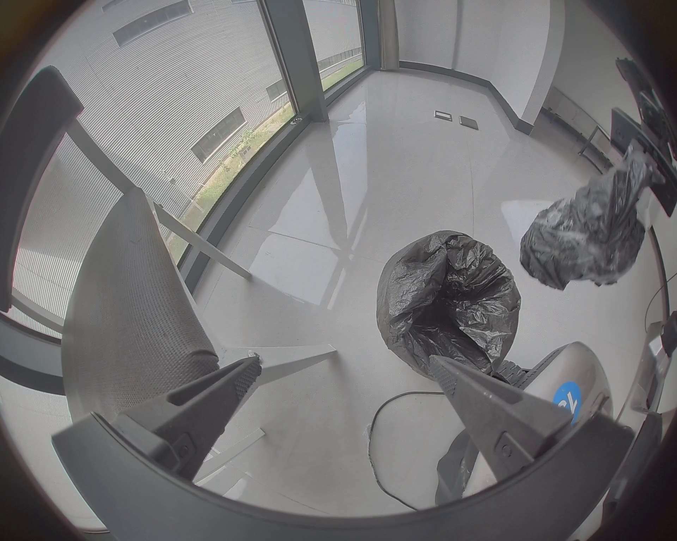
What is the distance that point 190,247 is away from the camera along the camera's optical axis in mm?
571

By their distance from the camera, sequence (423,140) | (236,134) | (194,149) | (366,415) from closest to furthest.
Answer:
(366,415), (194,149), (236,134), (423,140)

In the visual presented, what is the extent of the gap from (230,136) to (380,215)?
0.703 meters

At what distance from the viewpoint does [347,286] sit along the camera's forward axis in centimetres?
52.3

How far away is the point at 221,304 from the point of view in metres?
0.542

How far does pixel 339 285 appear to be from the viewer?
0.526m

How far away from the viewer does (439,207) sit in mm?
580

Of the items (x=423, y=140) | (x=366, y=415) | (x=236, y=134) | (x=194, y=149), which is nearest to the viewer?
(x=366, y=415)

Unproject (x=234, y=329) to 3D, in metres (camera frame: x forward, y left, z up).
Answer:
(0.509, 0.324, -0.182)

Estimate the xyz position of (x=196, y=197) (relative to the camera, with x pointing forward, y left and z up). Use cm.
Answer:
(56.1, 54.6, 28.4)

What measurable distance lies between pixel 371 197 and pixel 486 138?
884mm

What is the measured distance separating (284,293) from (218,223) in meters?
0.387

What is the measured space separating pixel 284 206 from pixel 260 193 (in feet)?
0.527

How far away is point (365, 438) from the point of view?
1.203 ft

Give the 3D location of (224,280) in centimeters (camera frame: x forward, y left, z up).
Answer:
(57.3, 39.5, -3.3)

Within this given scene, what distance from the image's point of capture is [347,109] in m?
0.921

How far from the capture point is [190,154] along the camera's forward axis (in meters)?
0.473

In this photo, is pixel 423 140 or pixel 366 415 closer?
pixel 366 415

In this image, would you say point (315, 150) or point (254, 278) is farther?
point (315, 150)

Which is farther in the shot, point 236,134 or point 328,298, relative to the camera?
point 236,134

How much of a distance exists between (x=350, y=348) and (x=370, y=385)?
0.110m

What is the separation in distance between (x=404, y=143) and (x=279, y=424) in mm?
1187

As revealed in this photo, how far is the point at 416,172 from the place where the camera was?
65.2cm
